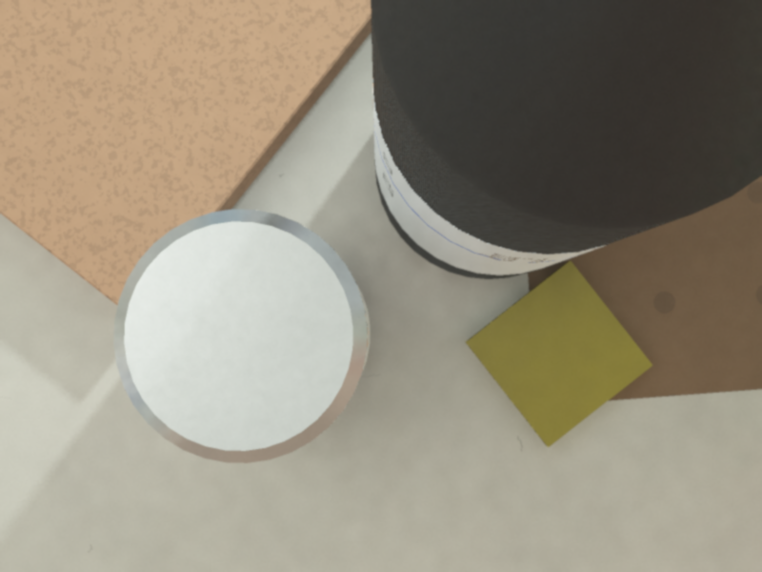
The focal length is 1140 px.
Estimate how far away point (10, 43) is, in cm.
42.1
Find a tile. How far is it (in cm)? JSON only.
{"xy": [558, 354], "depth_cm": 43.3}
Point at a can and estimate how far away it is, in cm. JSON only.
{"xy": [241, 336], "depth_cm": 33.0}
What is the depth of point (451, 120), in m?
0.200
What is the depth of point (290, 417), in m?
0.329
